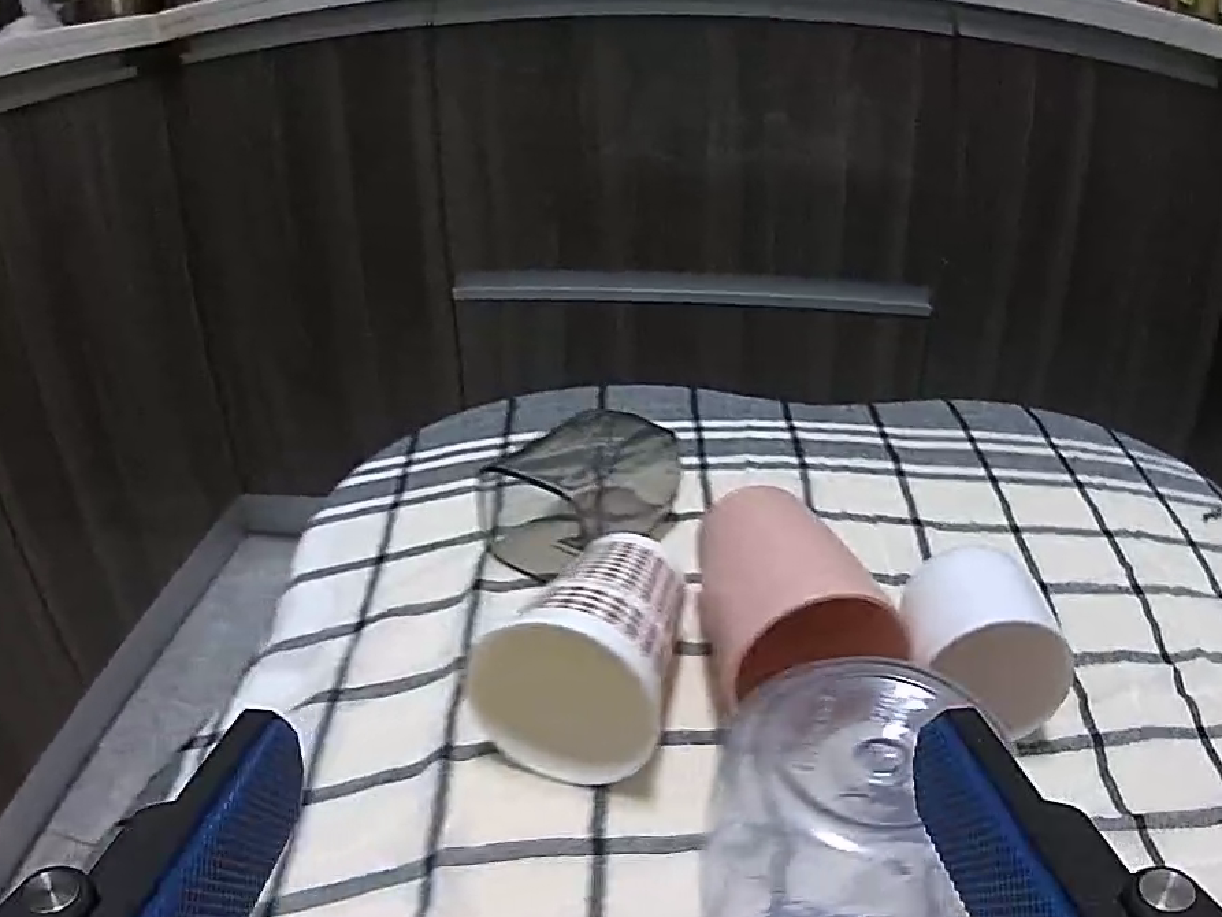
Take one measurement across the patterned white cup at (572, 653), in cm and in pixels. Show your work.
True size ~ 7.2 cm
Endpoints: (473, 635), (671, 671)
Apparent size = sqrt((671 - 473)**2 + (671 - 635)**2) = 201 px
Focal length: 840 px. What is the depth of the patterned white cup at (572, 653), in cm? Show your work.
Distance = focal length * true size / apparent size = 840 * 7.2 / 201 = 30.1 cm
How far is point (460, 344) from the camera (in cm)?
107.0
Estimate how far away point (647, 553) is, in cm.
35.4
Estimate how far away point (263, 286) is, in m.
1.057
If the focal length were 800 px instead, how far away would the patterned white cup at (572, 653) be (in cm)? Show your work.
Distance = focal length * true size / apparent size = 800 * 7.2 / 201 = 28.7 cm
